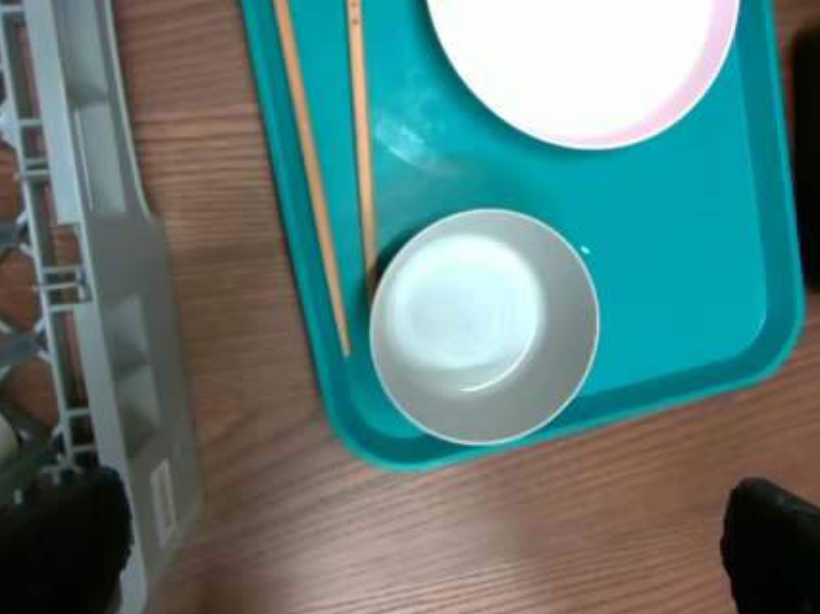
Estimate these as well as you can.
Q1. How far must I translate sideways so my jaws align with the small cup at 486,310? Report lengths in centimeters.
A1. 3.2 cm to the right

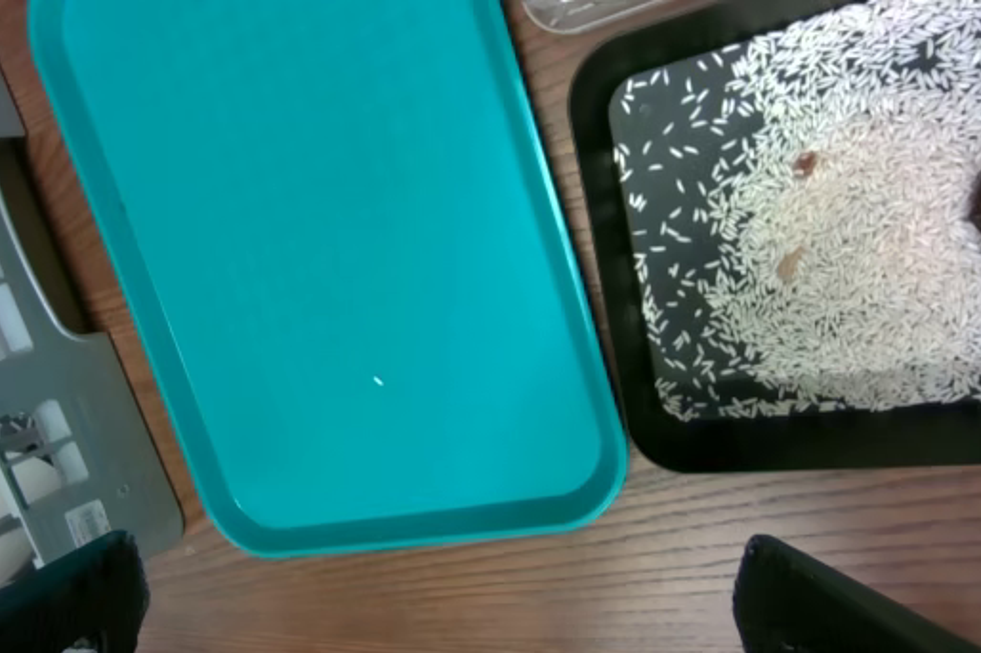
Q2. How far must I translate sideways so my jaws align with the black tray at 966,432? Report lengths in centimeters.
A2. 21.8 cm to the right

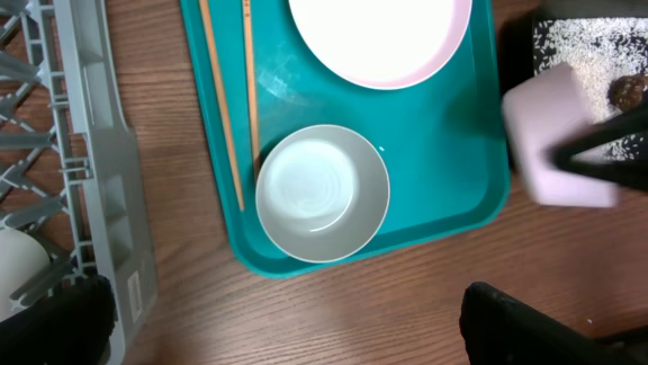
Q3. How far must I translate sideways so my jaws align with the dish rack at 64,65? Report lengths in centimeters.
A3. 13.6 cm to the left

